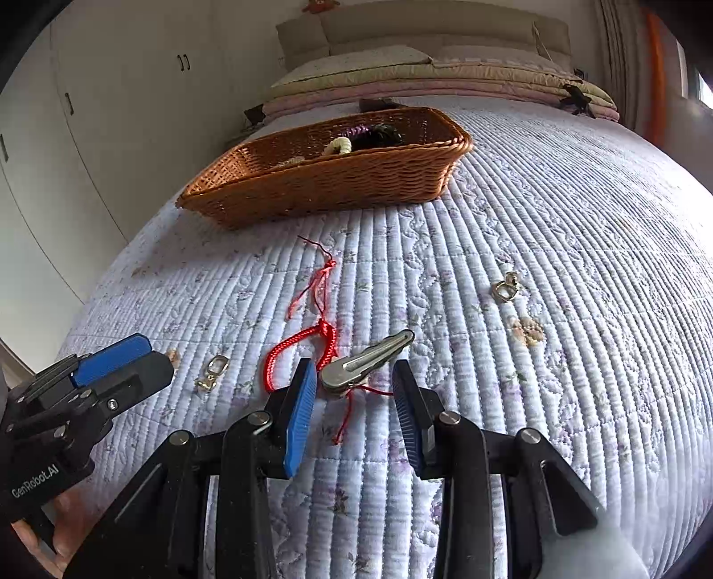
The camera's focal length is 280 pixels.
What depth would a depth sensor at the camera report for the silver hair clip at 366,363? A rough figure will do.
13 cm
Can you measure pixel 387,158 to pixel 381,383? A rough figure will do.
15 cm
Compare the depth of pixel 431,400 and pixel 147,246; which is closer to the camera?
pixel 431,400
How far away does pixel 381,383 sit from the point where this was shot? A rough figure will do.
13 cm
Check whether pixel 423,72 lies at a greater depth than pixel 387,158.
yes
